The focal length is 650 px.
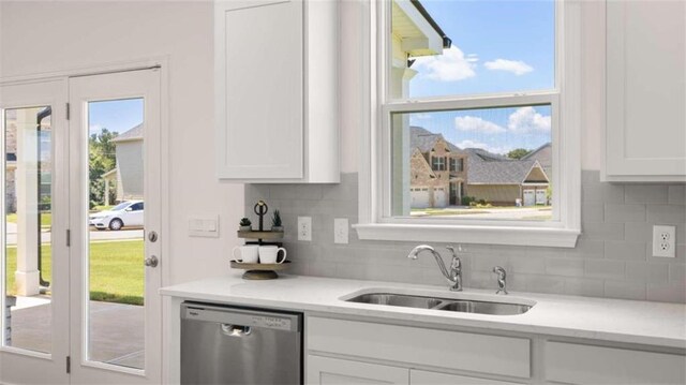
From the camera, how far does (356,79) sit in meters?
3.11

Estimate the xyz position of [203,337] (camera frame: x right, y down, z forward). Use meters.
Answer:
(-0.58, 0.60, 2.73)

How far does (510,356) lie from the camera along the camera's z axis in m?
2.19

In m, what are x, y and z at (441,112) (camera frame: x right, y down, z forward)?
(0.46, -0.37, 3.04)

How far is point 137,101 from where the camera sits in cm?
374

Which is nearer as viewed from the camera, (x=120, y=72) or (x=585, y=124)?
(x=585, y=124)

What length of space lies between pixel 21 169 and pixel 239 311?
2.38 metres

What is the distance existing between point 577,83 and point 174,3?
7.18ft

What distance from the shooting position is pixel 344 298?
2.67 meters

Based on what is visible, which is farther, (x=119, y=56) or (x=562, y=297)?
(x=119, y=56)

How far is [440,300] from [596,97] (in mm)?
1047

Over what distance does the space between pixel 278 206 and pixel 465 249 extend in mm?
979

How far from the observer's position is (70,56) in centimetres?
395

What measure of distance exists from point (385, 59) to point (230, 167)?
898mm

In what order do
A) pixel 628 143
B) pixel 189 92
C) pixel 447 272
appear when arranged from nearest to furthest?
pixel 628 143 < pixel 447 272 < pixel 189 92

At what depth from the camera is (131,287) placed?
150 inches

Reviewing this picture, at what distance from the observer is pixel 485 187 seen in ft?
9.73

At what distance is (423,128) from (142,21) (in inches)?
69.8

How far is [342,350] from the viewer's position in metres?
2.47

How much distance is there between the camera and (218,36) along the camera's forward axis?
3100 mm

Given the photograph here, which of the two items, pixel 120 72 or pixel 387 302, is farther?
pixel 120 72

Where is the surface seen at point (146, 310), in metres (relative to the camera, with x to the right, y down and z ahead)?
(-1.12, 0.67, 3.72)

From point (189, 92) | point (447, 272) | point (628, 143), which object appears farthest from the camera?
point (189, 92)
